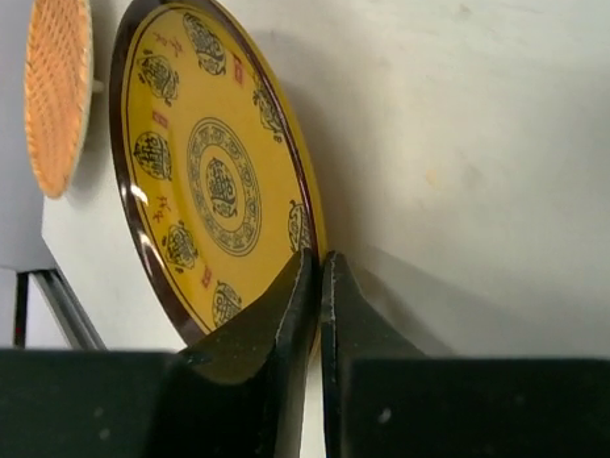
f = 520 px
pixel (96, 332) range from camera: 40.3 centimetres
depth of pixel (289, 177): 16.4 centimetres
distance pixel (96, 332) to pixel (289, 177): 29.8 centimetres
